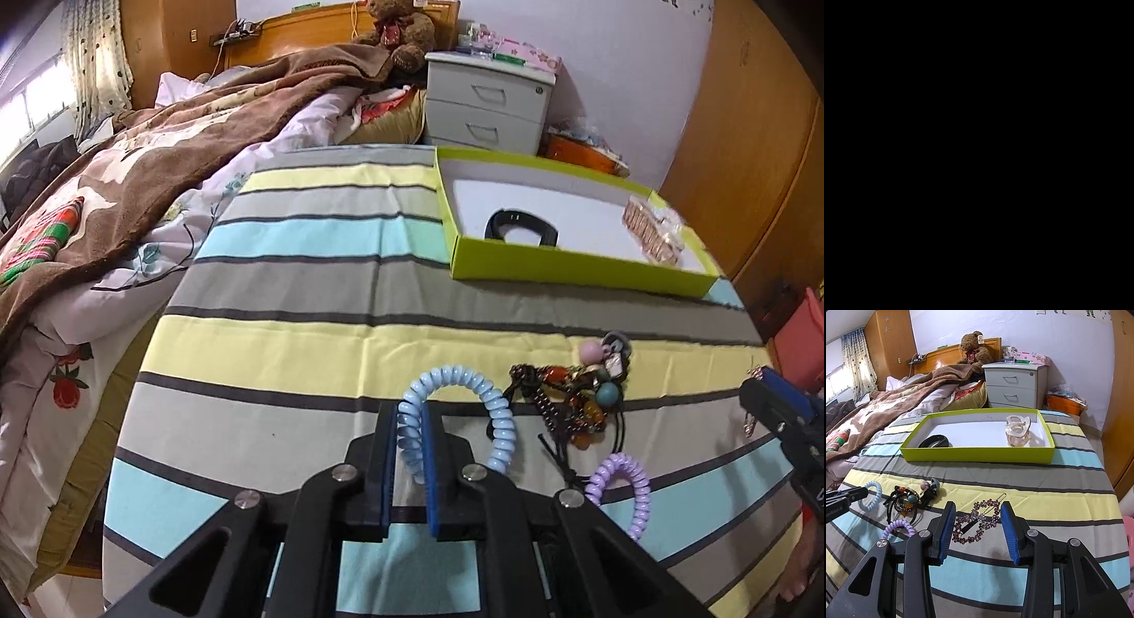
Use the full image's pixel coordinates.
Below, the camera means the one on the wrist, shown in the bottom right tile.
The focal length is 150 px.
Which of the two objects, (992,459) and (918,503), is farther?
(992,459)

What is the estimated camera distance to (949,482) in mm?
217

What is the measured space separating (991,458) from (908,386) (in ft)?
4.44

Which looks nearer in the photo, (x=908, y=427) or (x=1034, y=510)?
(x=1034, y=510)

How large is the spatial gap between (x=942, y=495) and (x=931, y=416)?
239mm

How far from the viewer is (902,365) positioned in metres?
1.57

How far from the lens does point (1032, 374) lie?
74.6 cm

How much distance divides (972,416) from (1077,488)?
0.901 ft

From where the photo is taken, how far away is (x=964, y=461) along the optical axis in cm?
24.6

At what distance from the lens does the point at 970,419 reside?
34.6 cm

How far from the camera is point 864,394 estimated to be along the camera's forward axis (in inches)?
66.75

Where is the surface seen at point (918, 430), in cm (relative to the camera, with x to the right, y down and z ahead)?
(-14.2, -7.8, 30.8)

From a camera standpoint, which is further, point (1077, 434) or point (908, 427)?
point (908, 427)

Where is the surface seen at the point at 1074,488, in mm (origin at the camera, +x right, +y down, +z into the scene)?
(140, 34, 180)

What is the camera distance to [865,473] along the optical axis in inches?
10.22

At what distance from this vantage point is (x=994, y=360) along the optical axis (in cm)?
108.6

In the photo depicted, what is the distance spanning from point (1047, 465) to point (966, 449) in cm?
13.2
